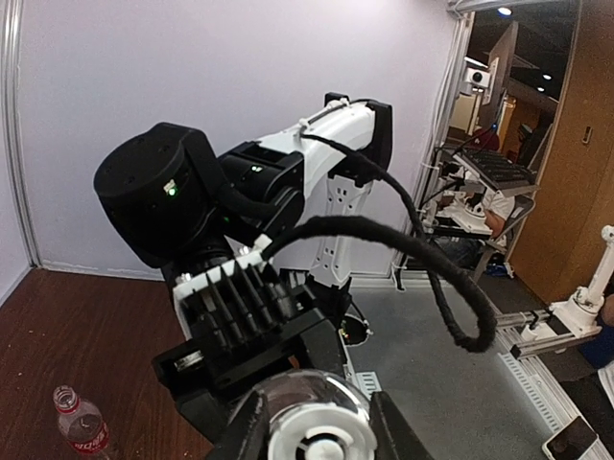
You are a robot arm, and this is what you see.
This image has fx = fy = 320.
camera-to-pixel (419, 203) minus camera-to-pixel (203, 96)?
A. 18.6 cm
B. 28.6 cm
A
I want to know how far pixel (220, 75) is from the camera.
A. 57.2 cm
B. 105.3 cm
A
Determine whether pixel (263, 374) or pixel (494, 286) is closer to the camera.
A. pixel (263, 374)
B. pixel (494, 286)
A
Please tell me the depth of pixel (536, 269) as seen from the camera.
A. 472.2 cm
B. 235.0 cm
C. 669.2 cm
D. 333.1 cm
B
depth of pixel (159, 93)
A. 56.3 cm
B. 26.4 cm
A
